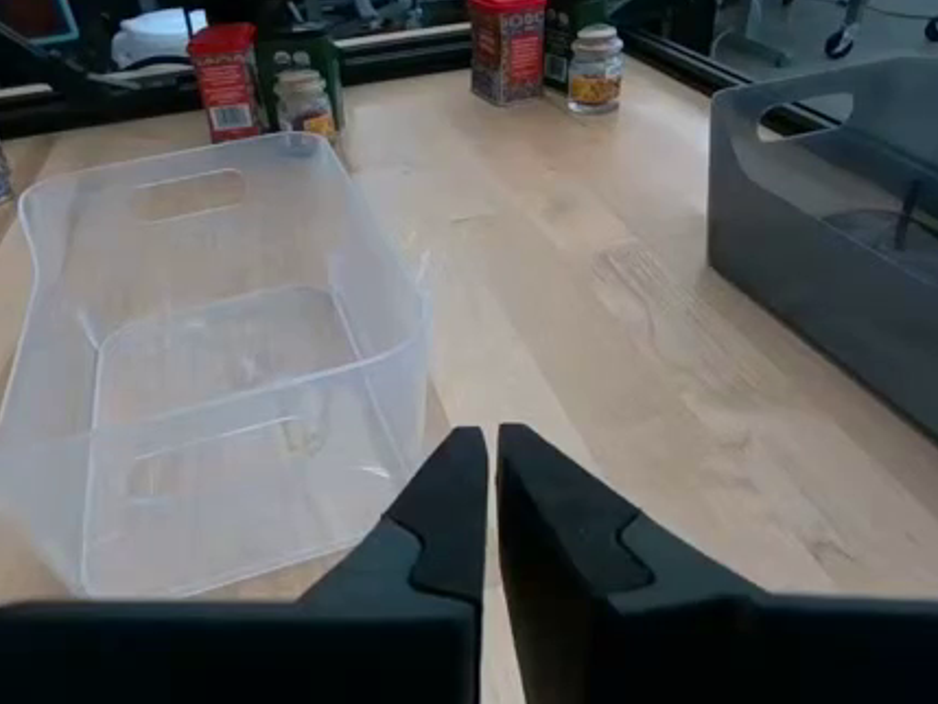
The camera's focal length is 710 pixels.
The dark grey bin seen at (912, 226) - right of the hand or not? Yes or no? -> yes
Along the approach axis only, how far from the fingertips to the dark grey bin, in m? Use a full sentence. -> In the gripper's forward direction, the gap from the tips to the dark grey bin measures 0.279 meters.
